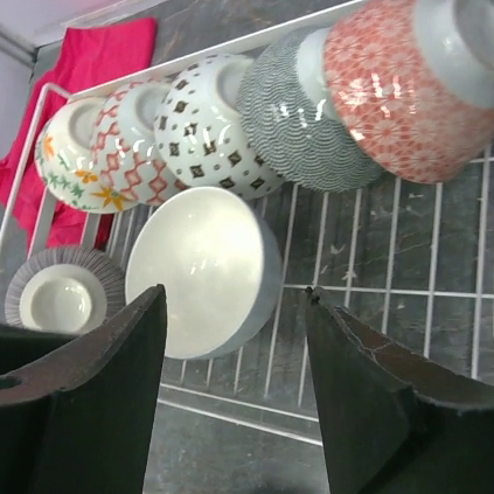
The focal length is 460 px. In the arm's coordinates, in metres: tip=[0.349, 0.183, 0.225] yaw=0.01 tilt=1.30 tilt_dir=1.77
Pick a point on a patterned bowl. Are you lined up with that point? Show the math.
Patterned bowl: at (293, 126)
Spot straight below the gripper: (412, 361)
Gap right in the picture ≈ -0.018 m
Gap up in the picture ≈ 0.124 m
Picture right, in the arm's axes = (cos(yaw), sin(yaw)) = (cos(0.01), sin(0.01)) = (1.000, 0.010)
Picture up, in the arm's axes = (-sin(yaw), cos(yaw)) = (-0.010, 1.000)
Move = gap right × picture right + gap up × picture up = -0.018 × (1.000, 0.010) + 0.124 × (-0.010, 1.000) = (-0.019, 0.124) m
New position = tip + move = (0.349, 0.183) + (-0.019, 0.124) = (0.330, 0.307) m
Distance to move = √((-0.019)² + 0.124²) = 0.125 m
Lined up (within 0.02 m)? 0.125 ≥ 0.02, so no
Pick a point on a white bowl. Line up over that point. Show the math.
White bowl: at (206, 245)
Spot straight below the gripper: (412, 361)
Gap right in the picture ≈ -0.105 m
Gap up in the picture ≈ 0.077 m
Picture right, in the arm's axes = (cos(yaw), sin(yaw)) = (cos(0.01), sin(0.01)) = (1.000, 0.010)
Picture up, in the arm's axes = (-sin(yaw), cos(yaw)) = (-0.010, 1.000)
Move = gap right × picture right + gap up × picture up = -0.105 × (1.000, 0.010) + 0.077 × (-0.010, 1.000) = (-0.106, 0.076) m
New position = tip + move = (0.349, 0.183) + (-0.106, 0.076) = (0.243, 0.259) m
Distance to move = √((-0.106)² + 0.076²) = 0.130 m
Lined up before the move (within 0.02 m)? 0.130 ≥ 0.02, so no
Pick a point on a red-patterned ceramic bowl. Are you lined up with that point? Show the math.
Red-patterned ceramic bowl: at (418, 62)
Spot straight below the gripper: (412, 361)
Gap right in the picture ≈ 0.057 m
Gap up in the picture ≈ 0.124 m
Picture right, in the arm's axes = (cos(yaw), sin(yaw)) = (cos(0.01), sin(0.01)) = (1.000, 0.010)
Picture up, in the arm's axes = (-sin(yaw), cos(yaw)) = (-0.010, 1.000)
Move = gap right × picture right + gap up × picture up = 0.057 × (1.000, 0.010) + 0.124 × (-0.010, 1.000) = (0.056, 0.125) m
New position = tip + move = (0.349, 0.183) + (0.056, 0.125) = (0.405, 0.308) m
Distance to move = √(0.056² + 0.125²) = 0.137 m
Lined up (within 0.02 m)? 0.137 ≥ 0.02, so no
